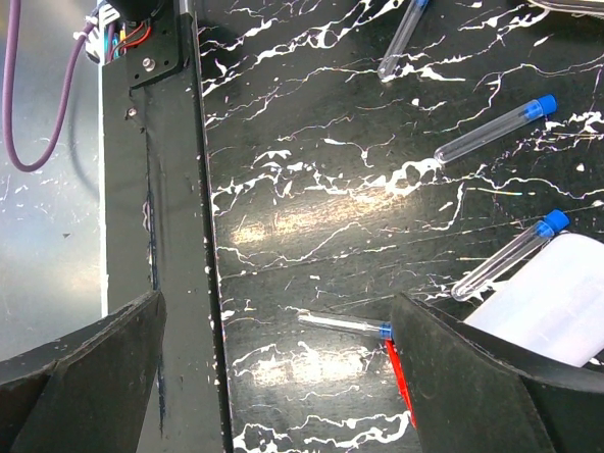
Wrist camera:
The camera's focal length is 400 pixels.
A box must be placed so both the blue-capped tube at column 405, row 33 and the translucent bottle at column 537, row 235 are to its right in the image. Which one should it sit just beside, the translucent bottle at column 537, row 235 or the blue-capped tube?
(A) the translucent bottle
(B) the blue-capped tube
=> (B) the blue-capped tube
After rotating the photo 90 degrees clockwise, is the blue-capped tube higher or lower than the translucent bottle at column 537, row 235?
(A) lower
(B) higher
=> (B) higher
